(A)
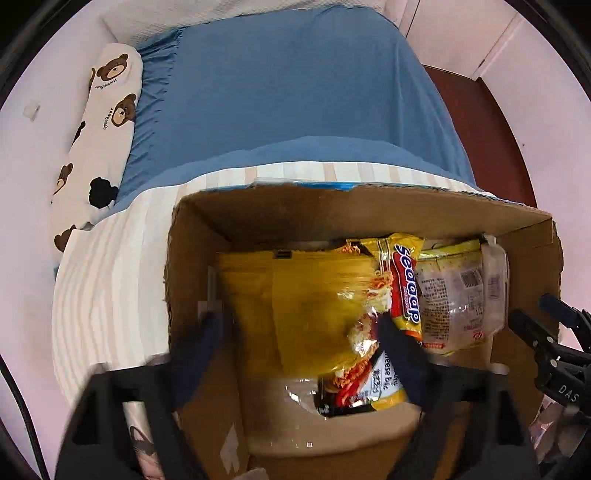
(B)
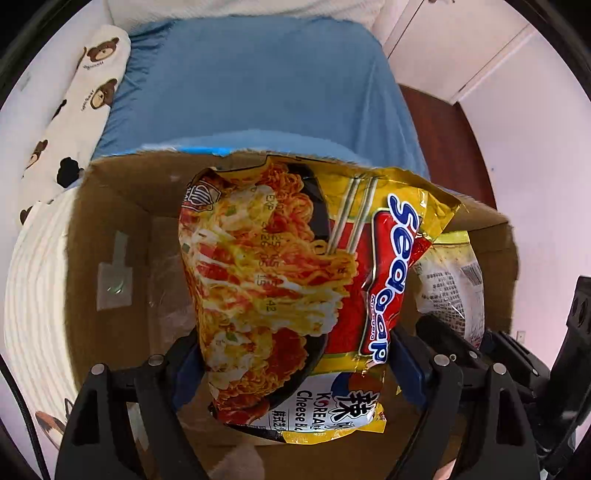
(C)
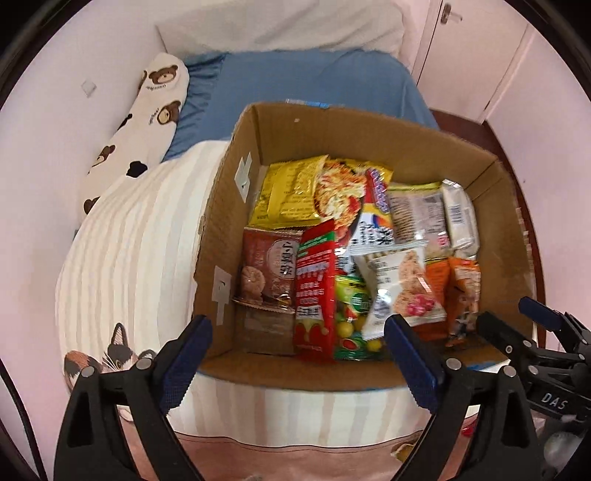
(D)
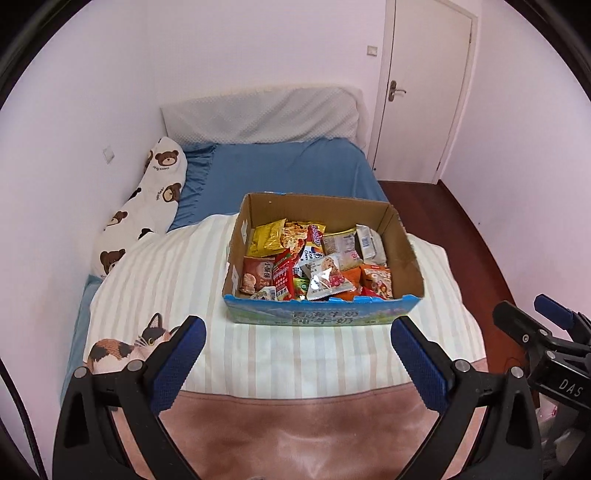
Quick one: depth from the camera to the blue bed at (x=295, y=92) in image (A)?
~22.8 in
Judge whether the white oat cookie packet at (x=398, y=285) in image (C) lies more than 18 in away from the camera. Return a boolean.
False
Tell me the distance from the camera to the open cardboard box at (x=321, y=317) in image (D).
~14.6 in
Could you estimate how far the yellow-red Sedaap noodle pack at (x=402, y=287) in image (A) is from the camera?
~6.3 in
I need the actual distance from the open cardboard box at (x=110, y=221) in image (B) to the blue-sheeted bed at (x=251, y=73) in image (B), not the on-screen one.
~30.5 in
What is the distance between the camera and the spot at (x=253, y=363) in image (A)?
~6.9 in
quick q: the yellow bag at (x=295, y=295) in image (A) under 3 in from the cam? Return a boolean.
False
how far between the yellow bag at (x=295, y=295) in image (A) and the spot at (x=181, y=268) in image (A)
~3.3 in
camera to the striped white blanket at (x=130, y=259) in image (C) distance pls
~10.3 in
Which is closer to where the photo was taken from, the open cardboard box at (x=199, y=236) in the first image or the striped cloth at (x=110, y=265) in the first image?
The open cardboard box
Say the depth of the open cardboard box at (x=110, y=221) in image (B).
~4.4 in
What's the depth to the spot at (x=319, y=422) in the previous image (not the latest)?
~8.4 in
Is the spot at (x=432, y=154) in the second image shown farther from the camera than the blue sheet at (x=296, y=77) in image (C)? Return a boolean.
True
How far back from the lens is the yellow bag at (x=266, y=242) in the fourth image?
~18.7 in
